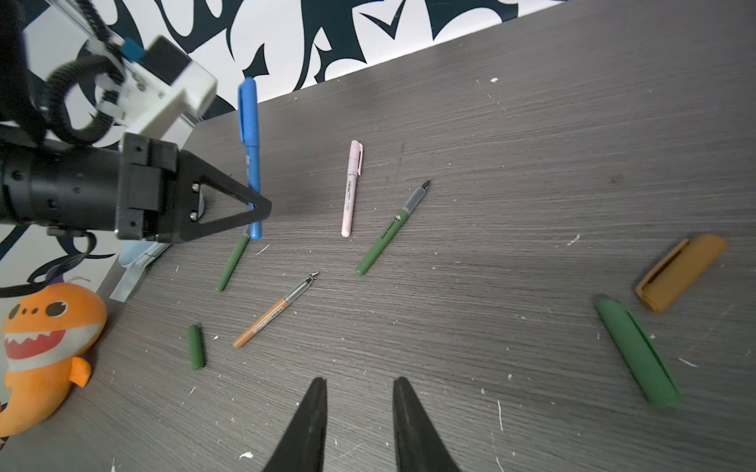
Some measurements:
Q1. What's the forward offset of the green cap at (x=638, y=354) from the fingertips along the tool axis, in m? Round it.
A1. 0.05 m

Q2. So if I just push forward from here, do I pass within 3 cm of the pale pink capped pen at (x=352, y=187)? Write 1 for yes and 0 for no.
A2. 1

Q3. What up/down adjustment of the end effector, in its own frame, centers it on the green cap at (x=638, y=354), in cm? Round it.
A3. down by 4 cm

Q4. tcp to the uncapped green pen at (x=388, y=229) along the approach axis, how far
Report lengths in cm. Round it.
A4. 19 cm

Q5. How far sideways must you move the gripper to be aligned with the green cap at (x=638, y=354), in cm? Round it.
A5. right by 16 cm

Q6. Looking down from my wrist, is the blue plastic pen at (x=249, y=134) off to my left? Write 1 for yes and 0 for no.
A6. 1

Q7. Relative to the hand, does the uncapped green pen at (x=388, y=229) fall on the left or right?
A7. right

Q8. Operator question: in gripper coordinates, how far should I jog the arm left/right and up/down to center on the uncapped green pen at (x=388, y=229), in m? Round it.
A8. right by 0.02 m, then down by 0.03 m

